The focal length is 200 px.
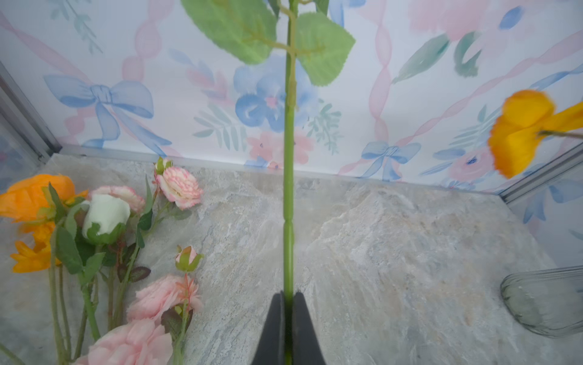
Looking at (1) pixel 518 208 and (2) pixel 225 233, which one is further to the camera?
(1) pixel 518 208

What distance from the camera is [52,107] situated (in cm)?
33.2

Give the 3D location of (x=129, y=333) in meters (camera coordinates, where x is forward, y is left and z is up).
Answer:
(0.193, 0.149, -0.130)

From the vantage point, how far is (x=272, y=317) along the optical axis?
0.076m

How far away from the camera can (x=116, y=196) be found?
0.933 feet

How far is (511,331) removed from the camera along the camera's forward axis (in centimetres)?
37.6

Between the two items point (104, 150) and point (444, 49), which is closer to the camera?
point (444, 49)

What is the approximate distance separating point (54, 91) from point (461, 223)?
85.9cm

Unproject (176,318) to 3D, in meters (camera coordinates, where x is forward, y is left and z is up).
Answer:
(0.240, 0.130, -0.145)

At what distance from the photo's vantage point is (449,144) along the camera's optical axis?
49.1cm

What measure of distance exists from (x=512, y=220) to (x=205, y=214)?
822mm

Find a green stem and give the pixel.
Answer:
(288, 189)

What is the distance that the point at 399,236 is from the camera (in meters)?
0.439

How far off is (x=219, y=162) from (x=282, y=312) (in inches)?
15.25

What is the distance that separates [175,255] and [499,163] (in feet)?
1.292

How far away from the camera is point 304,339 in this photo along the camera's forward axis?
0.216 feet

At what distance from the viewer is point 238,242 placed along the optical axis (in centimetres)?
34.2

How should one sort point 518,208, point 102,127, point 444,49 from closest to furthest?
point 444,49, point 102,127, point 518,208
